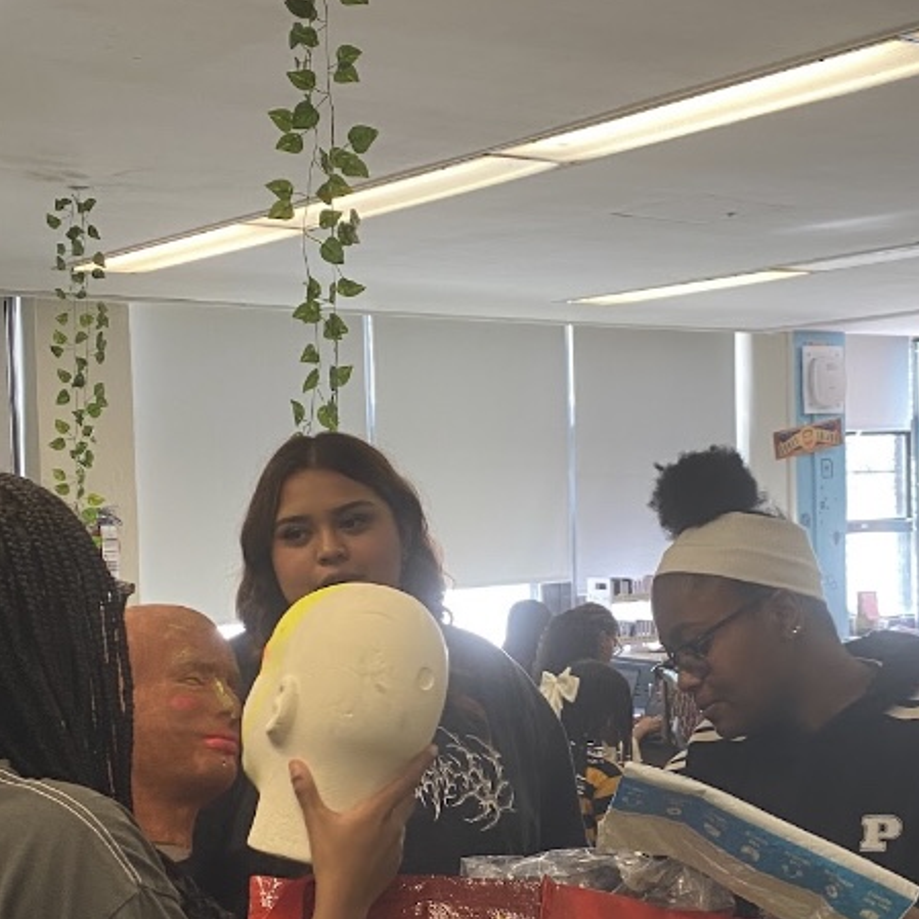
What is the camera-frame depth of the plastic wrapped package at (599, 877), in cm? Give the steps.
Opposite edges: (465, 861), (736, 902)
Physical span parallel to the image plane: about 23.6 cm
Span in pixels = sqrt((736 - 465)^2 + (902 - 861)^2) = 274 px
Focal length: about 1610 px
Depth = focal length * physical span / span in pixels = 1610 * 23.6 / 274 = 138.7 cm
